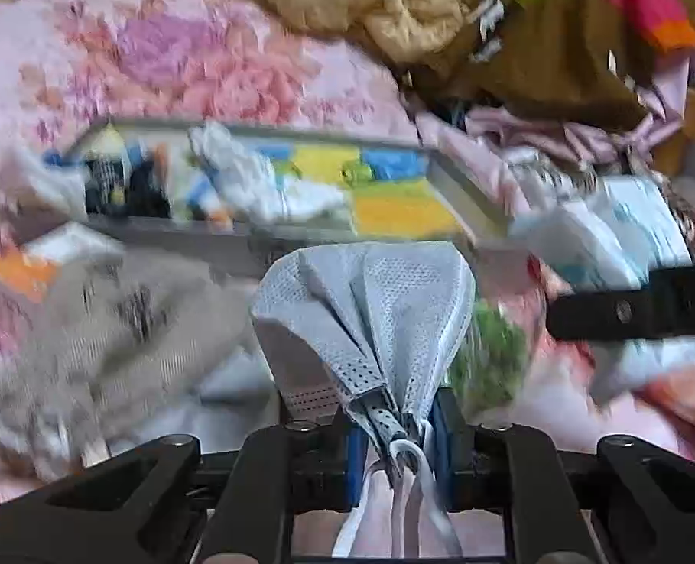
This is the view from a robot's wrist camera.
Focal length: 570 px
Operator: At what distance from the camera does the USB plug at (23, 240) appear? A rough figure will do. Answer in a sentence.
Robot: This image doesn't seem to have a USB plug in it.
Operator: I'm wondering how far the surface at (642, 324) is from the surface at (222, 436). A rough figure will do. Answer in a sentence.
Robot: The estimated distance from the surface at (642, 324) to the surface at (222, 436) is 16 cm.
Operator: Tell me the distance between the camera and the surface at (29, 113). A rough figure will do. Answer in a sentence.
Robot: The camera sees the surface at (29, 113) at a depth of 51 cm.
